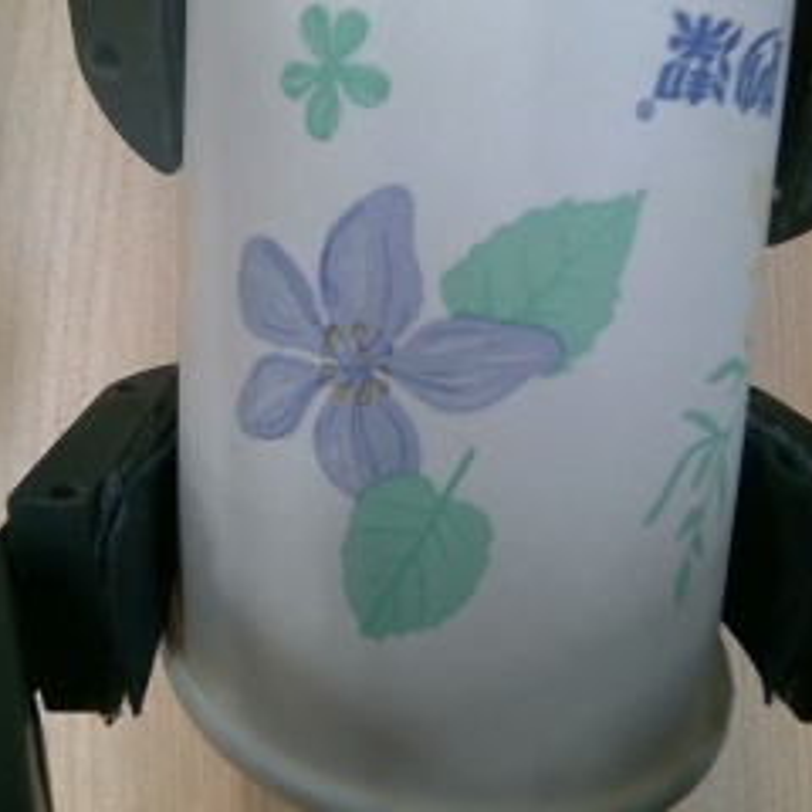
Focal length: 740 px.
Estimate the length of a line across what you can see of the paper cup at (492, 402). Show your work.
Actual span ~ 4.4 cm
Opposite edges: (184, 394), (742, 409)
Span in pixels = sqrt((742 - 184)**2 + (409 - 394)**2) = 558 px
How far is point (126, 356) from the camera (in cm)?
14.7
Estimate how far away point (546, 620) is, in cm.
5.3
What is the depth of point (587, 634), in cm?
5.4
